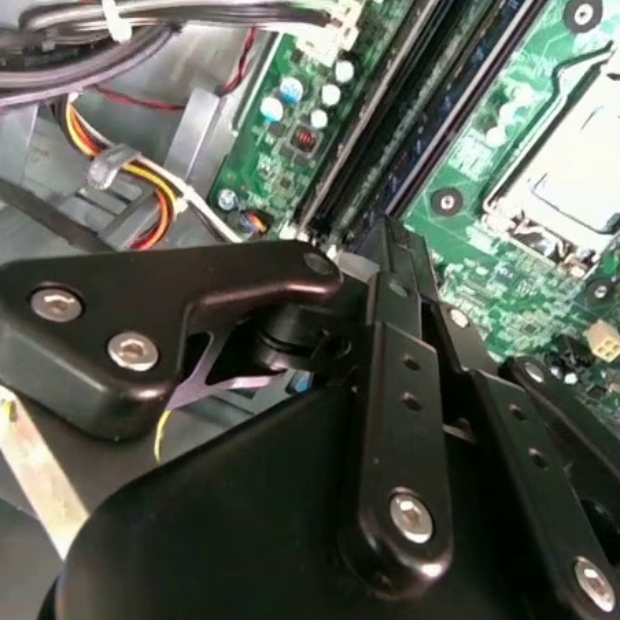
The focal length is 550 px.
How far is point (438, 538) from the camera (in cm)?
6.4
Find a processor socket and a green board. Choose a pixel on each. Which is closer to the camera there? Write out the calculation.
Processor socket: at (608, 147), depth ≈ 18.5 cm
Green board: at (269, 180), depth ≈ 20.8 cm
Depths: 18.5 < 20.8
Closer: processor socket
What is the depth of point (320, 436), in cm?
8.0
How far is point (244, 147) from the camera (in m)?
0.202
